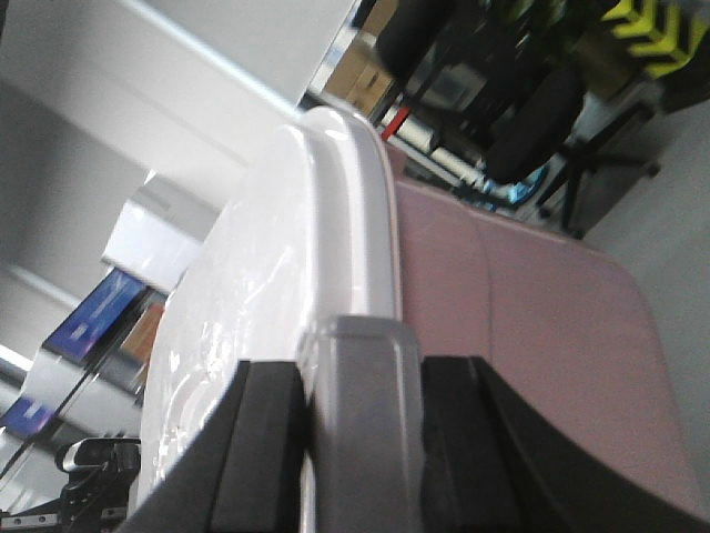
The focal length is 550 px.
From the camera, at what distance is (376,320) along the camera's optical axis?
11.4 cm

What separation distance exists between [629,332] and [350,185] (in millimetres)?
181

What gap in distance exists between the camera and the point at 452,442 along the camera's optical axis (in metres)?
0.084

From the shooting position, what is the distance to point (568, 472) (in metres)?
0.077

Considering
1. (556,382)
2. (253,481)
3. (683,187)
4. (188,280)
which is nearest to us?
(253,481)

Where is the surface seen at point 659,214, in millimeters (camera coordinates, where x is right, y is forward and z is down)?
(913, 1661, -96)

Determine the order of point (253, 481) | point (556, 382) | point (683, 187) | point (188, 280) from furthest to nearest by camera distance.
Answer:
1. point (683, 187)
2. point (188, 280)
3. point (556, 382)
4. point (253, 481)

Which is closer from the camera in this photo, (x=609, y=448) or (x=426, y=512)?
(x=426, y=512)

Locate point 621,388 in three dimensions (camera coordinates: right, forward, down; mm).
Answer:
(136, 283, 72)

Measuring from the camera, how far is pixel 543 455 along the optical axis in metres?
0.081

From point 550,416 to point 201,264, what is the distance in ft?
0.914

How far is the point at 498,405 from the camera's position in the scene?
0.093m

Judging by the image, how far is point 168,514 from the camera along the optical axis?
0.072 meters

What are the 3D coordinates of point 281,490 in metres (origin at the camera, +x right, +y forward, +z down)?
(-0.010, 0.076, 0.034)

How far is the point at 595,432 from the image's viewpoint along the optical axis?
0.261 m

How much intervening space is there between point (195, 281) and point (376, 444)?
358 mm

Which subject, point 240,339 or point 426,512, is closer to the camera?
point 426,512

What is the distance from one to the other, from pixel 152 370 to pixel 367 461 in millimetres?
389

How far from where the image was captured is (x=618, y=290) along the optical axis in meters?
0.320

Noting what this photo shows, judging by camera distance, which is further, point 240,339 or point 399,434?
point 240,339

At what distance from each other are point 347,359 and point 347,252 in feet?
0.385

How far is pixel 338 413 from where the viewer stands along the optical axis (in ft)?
0.320
